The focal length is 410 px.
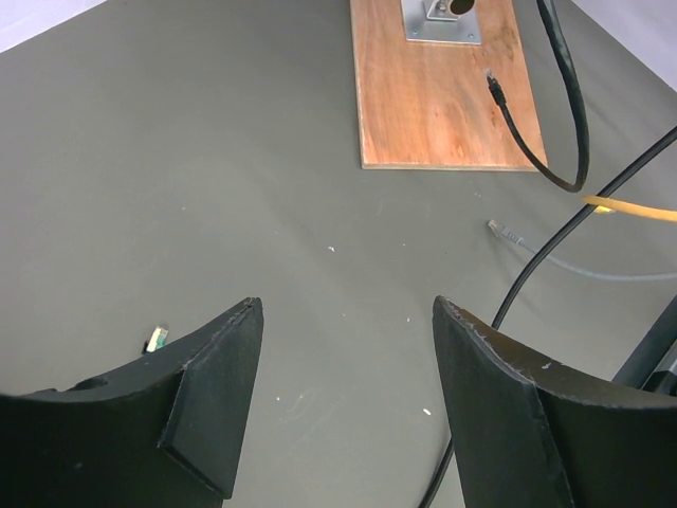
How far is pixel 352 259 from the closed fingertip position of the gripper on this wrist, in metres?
0.285

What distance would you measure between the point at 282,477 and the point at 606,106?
23.27 inches

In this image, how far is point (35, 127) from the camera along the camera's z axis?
1.406 feet

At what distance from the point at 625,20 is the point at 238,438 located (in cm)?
72.1

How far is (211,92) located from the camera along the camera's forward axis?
46.8 centimetres

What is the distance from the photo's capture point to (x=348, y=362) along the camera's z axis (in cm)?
40.4

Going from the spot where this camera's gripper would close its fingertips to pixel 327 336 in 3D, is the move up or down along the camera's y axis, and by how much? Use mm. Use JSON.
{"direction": "down", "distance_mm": 61}

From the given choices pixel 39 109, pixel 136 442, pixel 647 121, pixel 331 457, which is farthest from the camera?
pixel 647 121

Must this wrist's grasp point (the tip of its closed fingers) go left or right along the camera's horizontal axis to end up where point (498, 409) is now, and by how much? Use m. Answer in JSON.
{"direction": "right", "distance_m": 0.031}

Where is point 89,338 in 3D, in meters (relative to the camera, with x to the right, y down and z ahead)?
(-0.236, 0.077, 0.379)

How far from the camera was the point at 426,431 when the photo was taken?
39.6cm

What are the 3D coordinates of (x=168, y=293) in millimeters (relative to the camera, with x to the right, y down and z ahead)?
(-170, 38, 400)

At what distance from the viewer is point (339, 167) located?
1.516 ft

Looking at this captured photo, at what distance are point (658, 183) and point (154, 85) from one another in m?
0.621

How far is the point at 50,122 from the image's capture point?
43.2 centimetres

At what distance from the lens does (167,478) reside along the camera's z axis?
2.91 inches

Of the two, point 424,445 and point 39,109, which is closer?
point 424,445

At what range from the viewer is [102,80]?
453 mm

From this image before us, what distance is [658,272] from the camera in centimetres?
48.1

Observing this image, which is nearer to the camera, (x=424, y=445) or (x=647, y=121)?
(x=424, y=445)

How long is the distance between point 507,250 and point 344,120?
9.37 inches

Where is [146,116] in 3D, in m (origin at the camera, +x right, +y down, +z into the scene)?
(-0.216, -0.151, 0.448)

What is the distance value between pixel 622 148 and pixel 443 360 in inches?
21.16

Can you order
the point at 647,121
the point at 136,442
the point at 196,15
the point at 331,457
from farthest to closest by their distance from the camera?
the point at 647,121
the point at 196,15
the point at 331,457
the point at 136,442

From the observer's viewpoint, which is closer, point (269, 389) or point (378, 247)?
point (269, 389)

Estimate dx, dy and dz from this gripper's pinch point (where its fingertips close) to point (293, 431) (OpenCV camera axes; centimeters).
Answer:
(-4.7, 14.4, 23.1)

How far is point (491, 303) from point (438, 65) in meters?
0.296
